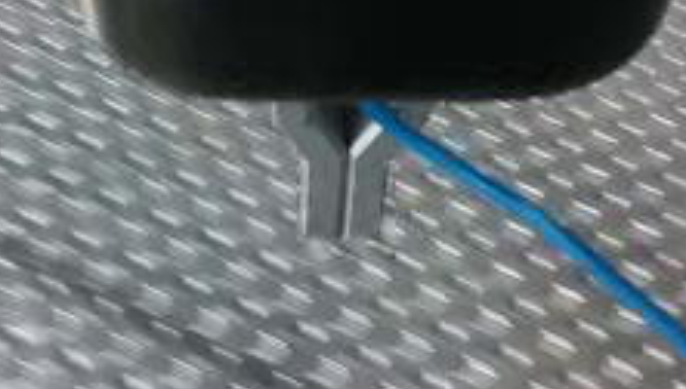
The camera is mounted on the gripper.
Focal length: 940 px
Q: how far the spot at column 156, row 291 from the spot at column 180, row 202
I need it in centimeters.
A: 3.8
Q: how far the spot at column 115, row 334 from the spot at column 452, row 121
I need it in centimeters.
A: 15.6
Q: how far the spot at column 301, row 313 from the spot at column 675, row 63
I need it in centimeters.
A: 20.8
Q: Depth check: is the spot at column 156, row 291 in front of the spot at column 675, row 63 from the camera's point of view?
A: Yes.
Q: Which of the spot at column 452, row 121 and the spot at column 573, row 331 is at the greater distance from the camera?
A: spot at column 452, row 121
Q: Looking at this photo, what's the depth of the spot at column 115, row 334 (centimeters)?
A: 28.6
Q: How far away from the viewer does the spot at column 180, row 202 sit (centimeters)?
A: 32.3
